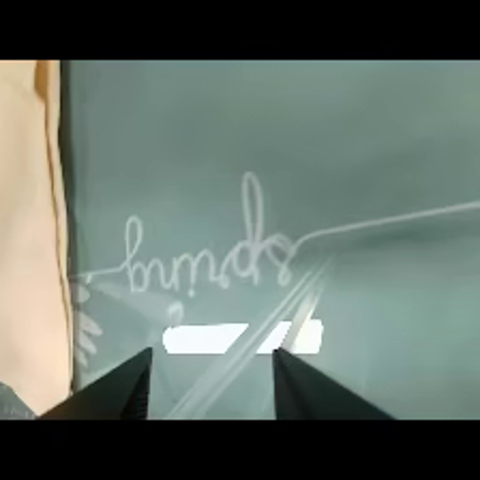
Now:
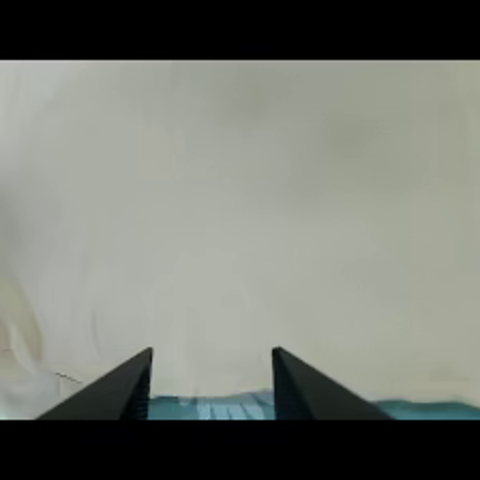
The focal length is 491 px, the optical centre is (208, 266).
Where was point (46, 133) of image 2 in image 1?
out of view
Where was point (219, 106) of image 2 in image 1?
out of view
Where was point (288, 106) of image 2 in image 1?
out of view
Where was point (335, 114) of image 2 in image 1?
out of view
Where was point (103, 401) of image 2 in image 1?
on the gripper
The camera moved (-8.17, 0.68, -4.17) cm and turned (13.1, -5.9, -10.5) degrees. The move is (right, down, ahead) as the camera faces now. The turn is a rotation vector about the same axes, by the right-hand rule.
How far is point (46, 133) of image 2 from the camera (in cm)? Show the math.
In image 1: out of view, so can't triangulate
Estimated depth ~ 41.7 cm
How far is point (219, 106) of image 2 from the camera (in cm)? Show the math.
In image 1: out of view, so can't triangulate
Estimated depth ~ 29.3 cm
